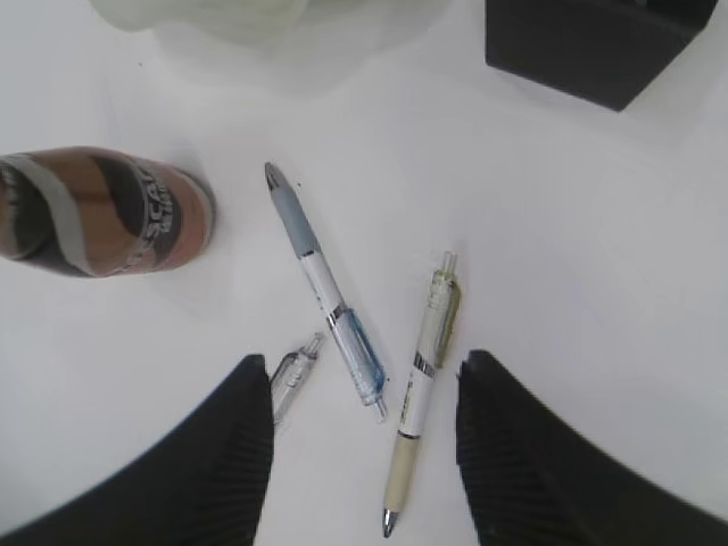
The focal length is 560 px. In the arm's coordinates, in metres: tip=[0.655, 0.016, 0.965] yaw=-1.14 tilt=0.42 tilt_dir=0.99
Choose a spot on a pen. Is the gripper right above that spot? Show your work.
Pen: pixel (362, 363)
Going straight down, the gripper lands at: (432, 276)
Gap right in the picture ~ -0.035 m
Gap up in the picture ~ -0.045 m
Picture right, in the arm's axes = (cos(yaw), sin(yaw)) = (cos(-1.14), sin(-1.14)) = (0.418, -0.909)
Picture up, in the arm's axes = (-sin(yaw), cos(yaw)) = (0.909, 0.418)
Move = gap right * picture right + gap up * picture up = -0.035 * (0.418, -0.909) + (-0.045) * (0.909, 0.418) = (-0.056, 0.013) m
New position = tip + move = (0.655, 0.016) + (-0.056, 0.013) = (0.599, 0.029) m
Distance to move = sqrt((-0.056)**2 + 0.013**2) = 0.057 m
Lined up (within 0.02 m)? 0.057 >= 0.02, so no
